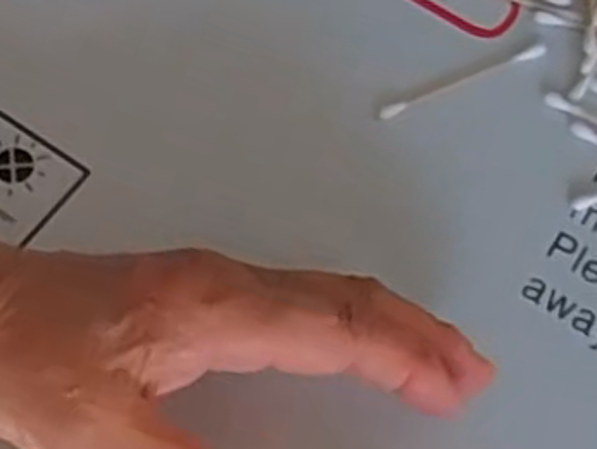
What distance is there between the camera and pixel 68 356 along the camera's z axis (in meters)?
0.258

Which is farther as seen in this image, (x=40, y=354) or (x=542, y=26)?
(x=542, y=26)

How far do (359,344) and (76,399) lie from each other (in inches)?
3.02

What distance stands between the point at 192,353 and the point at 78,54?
165 millimetres

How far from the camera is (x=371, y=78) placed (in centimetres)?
39.2

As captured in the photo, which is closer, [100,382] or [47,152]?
[100,382]

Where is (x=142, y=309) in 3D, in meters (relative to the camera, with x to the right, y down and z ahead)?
(-0.040, 0.022, 0.265)

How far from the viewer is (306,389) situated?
32.6 centimetres

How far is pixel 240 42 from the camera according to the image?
39.6 cm

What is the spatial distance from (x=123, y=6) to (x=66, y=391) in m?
0.192

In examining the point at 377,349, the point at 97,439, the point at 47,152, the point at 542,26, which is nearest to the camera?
the point at 97,439

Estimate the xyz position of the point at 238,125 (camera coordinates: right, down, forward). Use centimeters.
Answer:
(-2.2, -3.7, 38.8)

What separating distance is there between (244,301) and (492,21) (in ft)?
0.634

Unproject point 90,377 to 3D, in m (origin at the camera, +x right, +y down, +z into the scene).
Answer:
(-0.052, 0.038, 0.258)

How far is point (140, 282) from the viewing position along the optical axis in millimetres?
272

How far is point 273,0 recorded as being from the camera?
405 mm

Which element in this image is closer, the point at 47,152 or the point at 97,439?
the point at 97,439

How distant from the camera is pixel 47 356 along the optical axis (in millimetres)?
259

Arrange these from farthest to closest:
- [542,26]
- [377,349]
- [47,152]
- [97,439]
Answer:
[542,26] > [47,152] > [377,349] > [97,439]

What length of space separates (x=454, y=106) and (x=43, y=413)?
0.201 m

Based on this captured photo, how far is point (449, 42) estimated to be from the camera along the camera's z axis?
1.327 ft

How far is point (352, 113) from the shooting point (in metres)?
0.388

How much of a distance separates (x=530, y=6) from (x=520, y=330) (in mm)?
135
